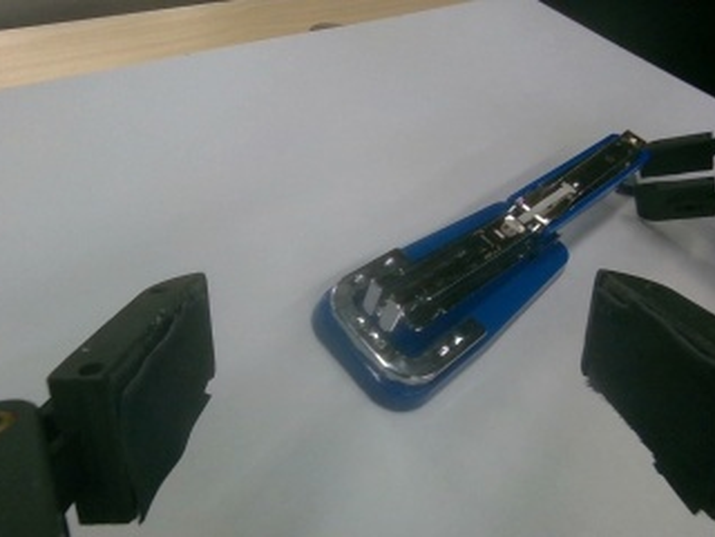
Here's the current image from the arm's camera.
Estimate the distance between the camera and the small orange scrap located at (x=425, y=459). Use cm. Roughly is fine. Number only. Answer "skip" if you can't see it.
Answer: skip
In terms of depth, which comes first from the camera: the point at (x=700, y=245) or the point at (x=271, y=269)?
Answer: point at (x=271, y=269)
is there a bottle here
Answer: no
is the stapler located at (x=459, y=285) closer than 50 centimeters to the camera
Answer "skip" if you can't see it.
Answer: yes
